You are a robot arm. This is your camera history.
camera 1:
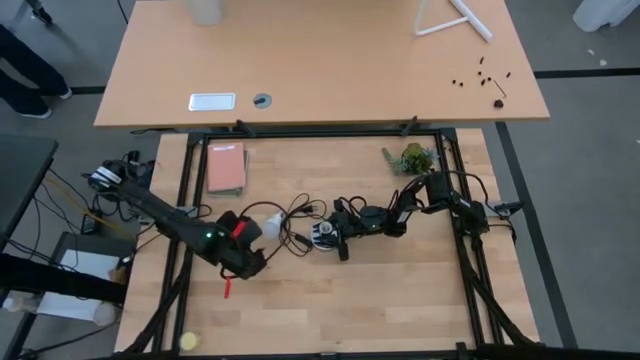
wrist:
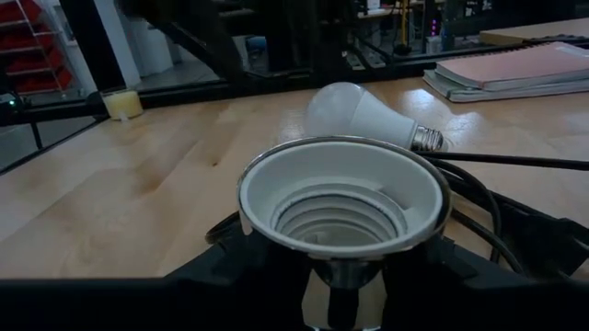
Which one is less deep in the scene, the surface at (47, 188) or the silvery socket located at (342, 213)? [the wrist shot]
the silvery socket located at (342, 213)

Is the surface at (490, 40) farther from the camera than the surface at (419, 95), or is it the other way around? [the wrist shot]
the surface at (490, 40)

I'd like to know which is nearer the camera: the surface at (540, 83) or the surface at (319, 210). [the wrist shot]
the surface at (319, 210)

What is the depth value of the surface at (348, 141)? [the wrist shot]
about 114 mm

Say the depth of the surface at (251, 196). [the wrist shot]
about 94 mm

